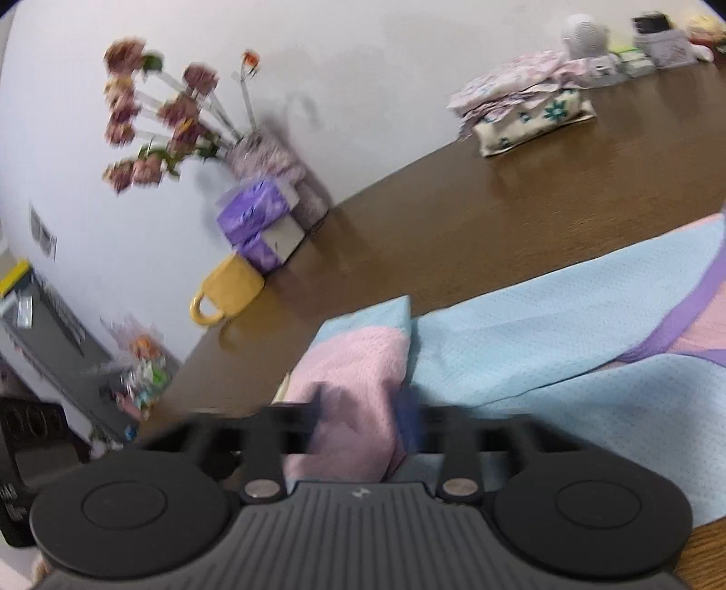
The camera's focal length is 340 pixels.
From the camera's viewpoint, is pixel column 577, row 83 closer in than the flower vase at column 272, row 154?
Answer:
yes
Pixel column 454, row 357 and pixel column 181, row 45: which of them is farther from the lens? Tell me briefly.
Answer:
Pixel column 181, row 45 is the farther one.
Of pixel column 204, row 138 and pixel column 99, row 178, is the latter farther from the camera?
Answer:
yes
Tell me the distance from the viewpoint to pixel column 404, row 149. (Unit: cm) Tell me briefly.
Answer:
I'd estimate 63.6cm.
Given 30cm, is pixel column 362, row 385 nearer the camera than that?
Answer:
yes
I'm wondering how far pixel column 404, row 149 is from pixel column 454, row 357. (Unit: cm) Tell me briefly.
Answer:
That's roughly 57.9cm.
